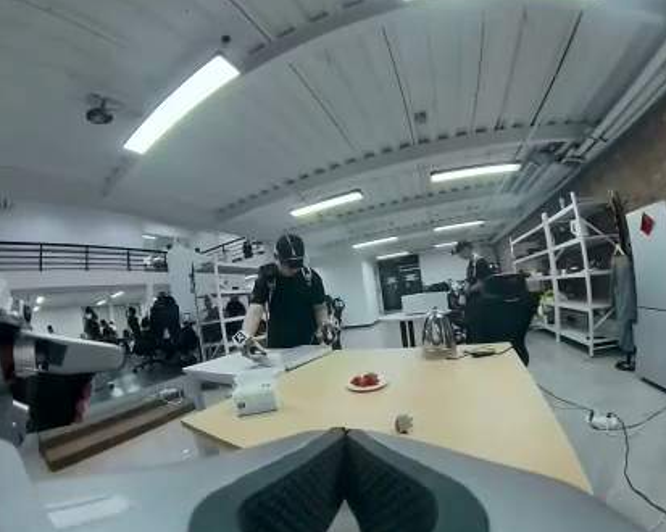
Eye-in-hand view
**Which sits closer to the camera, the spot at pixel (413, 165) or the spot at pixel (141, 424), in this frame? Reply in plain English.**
The spot at pixel (141, 424) is closest.

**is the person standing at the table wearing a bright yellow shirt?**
no, their shirt is black.

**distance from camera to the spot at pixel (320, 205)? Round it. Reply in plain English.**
It's roughly 365 centimetres from the lens.

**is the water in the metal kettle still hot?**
can't tell from a photo

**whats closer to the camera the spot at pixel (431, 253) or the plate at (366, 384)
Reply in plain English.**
The plate at (366, 384) is closer.

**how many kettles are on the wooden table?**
just one

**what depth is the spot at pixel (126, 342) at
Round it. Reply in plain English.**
Looks like 382 centimetres.

